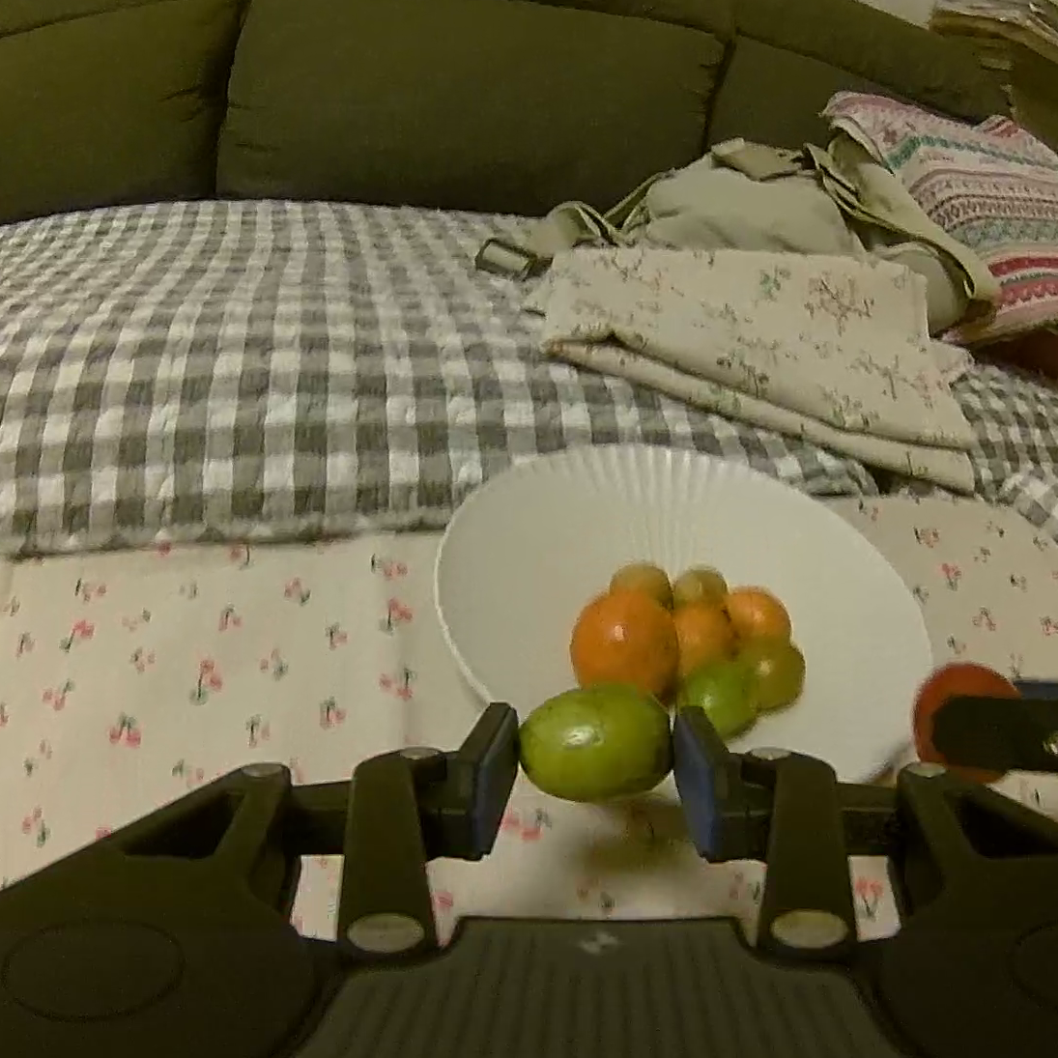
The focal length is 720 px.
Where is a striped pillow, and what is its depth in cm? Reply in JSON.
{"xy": [1022, 213], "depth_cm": 54.0}
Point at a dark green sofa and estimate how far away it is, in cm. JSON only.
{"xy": [414, 77], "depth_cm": 64.4}
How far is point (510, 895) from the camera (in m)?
0.22
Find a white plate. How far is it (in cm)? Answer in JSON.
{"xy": [568, 522], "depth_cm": 33.7}
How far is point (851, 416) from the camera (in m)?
0.43
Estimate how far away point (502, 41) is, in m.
0.65
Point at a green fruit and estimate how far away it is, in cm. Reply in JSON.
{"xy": [594, 741], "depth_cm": 14.1}
